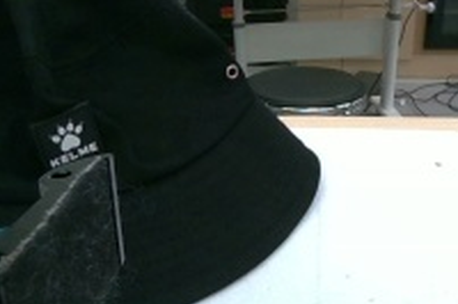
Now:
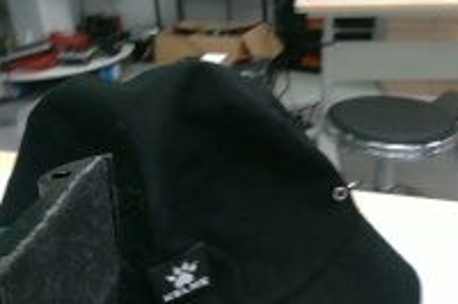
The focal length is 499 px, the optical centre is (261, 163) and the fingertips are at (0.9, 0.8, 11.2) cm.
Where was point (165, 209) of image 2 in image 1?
[42, 63]
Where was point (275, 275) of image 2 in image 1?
[170, 145]
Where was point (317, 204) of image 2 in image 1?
[209, 82]
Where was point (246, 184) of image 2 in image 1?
[134, 61]
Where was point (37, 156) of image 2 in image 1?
out of view
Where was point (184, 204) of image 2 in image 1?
[69, 79]
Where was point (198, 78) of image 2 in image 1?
out of view
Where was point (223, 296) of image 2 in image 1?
[114, 161]
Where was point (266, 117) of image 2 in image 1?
out of view
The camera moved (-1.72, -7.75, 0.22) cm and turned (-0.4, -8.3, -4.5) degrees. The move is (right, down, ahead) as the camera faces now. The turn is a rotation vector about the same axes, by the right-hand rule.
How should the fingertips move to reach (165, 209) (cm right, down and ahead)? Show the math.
In image 1: (42, 63)
Lens distortion: small
With the camera's turn undone = (42, 63) rotated by (0.4, 8.3, 4.5) degrees = (131, 51)
Disparity in y = 51 − 209 = -158 px
Pixels from centre = 51 − 163 = -112 px
Depth = (focal length × move down − pixels from centre × move ahead) / disparity = (499 × (-7.75) − (-112) × 0.22) / (-158) = (-3867.25 − (-24.64)) / (-158) = -3842.61 / (-158) = 24.3 cm
Right of the camera = (x − centre x) × depth / focal length = (165 − 261) × 24.3 / 499 = -4.7 cm
Down from the camera = (y − centre y) × depth / focal length = (209 − 163) × 24.3 / 499 = 2.2 cm
From the fingertips = (right, down, depth) − fingertips = (-4.7, 2.2, 24.3) − (0.9, 0.8, 11.2) = (-5.6, 1.4, 13.1) cm
If I closed now, would that point be between the fingertips? no
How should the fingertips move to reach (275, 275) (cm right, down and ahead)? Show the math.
In image 1: (170, 145)
Lens distortion: small
With the camera's turn undone = (170, 145) rotated by (0.4, 8.3, 4.5) degrees = (245, 138)
Disparity in y = 138 − 275 = -137 px
Pixels from centre = 138 − 163 = -25 px
Depth = (focal length × move down − pixels from centre × move ahead) / disparity = (499 × (-7.75) − (-25) × 0.22) / (-137) = (-3867.25 − (-5.5)) / (-137) = -3861.75 / (-137) = 28.2 cm
Right of the camera = (x − centre x) × depth / focal length = (275 − 261) × 28.2 / 499 = 0.8 cm
Down from the camera = (y − centre y) × depth / focal length = (275 − 163) × 28.2 / 499 = 6.3 cm
From the fingertips = (right, down, depth) − fingertips = (0.8, 6.3, 28.2) − (0.9, 0.8, 11.2) = (-0.1, 5.5, 17.0) cm
If I closed now, would that point be between the fingertips? no
